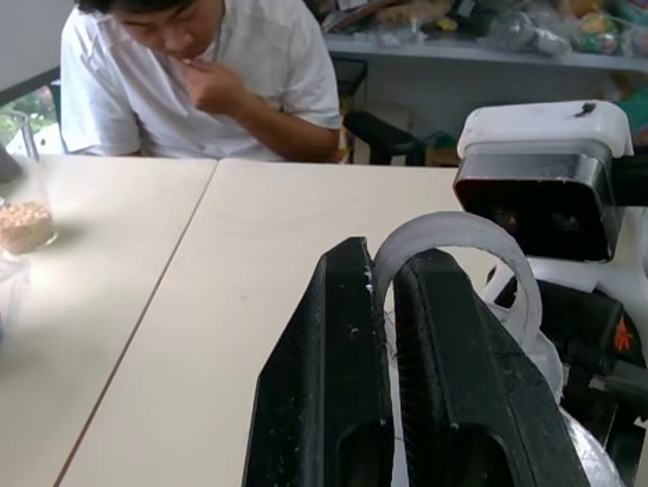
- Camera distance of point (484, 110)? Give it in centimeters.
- 16.6 cm
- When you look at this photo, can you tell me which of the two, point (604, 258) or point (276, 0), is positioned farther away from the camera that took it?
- point (276, 0)
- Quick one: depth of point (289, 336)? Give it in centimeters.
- 7.4 cm
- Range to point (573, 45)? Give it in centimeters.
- 147.0 cm
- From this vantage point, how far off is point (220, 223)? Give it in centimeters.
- 58.0 cm
